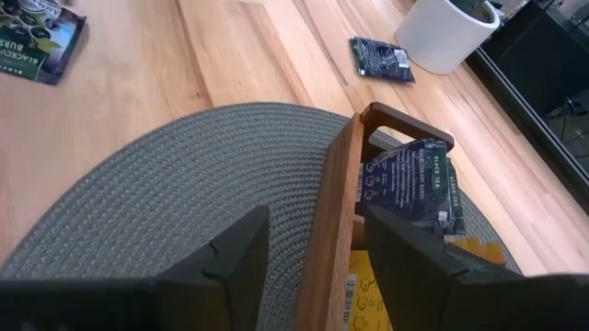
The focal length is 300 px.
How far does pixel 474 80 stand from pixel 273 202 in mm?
368

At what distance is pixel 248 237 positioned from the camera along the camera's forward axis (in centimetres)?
7.7

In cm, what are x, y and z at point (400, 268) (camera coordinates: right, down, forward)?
(2.9, 2.7, 8.0)

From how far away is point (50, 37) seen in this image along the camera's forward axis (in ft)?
0.683

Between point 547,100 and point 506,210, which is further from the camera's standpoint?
point 547,100

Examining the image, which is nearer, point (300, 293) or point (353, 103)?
point (300, 293)

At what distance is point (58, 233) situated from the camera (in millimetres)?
160

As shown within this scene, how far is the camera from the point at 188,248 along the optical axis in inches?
7.03

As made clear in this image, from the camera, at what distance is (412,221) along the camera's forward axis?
0.167 meters

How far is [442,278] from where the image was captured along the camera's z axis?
0.205 ft

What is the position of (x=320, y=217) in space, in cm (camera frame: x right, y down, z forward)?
(1.9, 3.4, 20.2)

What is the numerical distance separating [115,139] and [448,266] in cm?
20.6

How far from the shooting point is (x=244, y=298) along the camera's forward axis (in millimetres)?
70

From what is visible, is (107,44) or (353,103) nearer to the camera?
(107,44)

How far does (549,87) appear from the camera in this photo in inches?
69.84

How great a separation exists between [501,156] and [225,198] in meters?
0.323

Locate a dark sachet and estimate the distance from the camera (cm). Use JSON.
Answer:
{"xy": [409, 179], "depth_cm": 18.3}

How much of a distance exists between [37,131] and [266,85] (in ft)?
0.554
